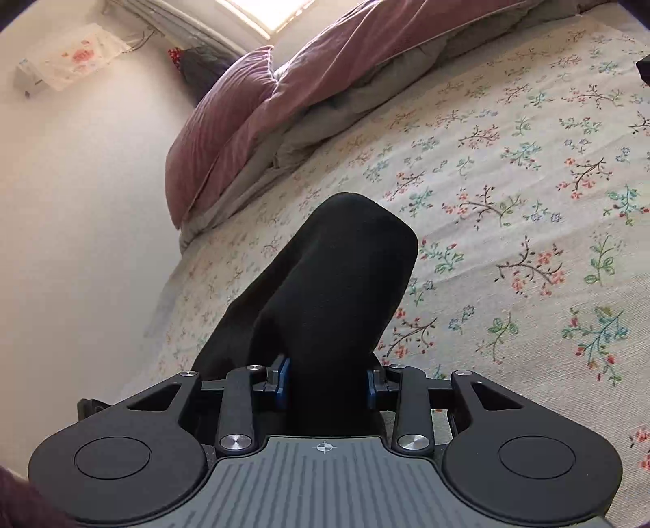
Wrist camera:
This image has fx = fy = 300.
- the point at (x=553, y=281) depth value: 16.7 centimetres.
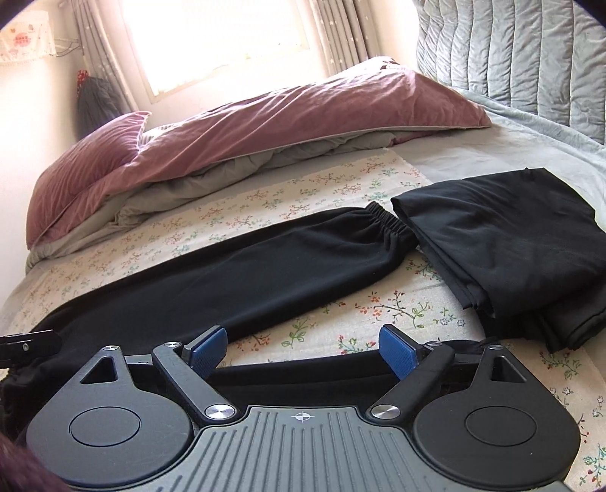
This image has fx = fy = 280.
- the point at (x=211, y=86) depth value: 205.4 centimetres.
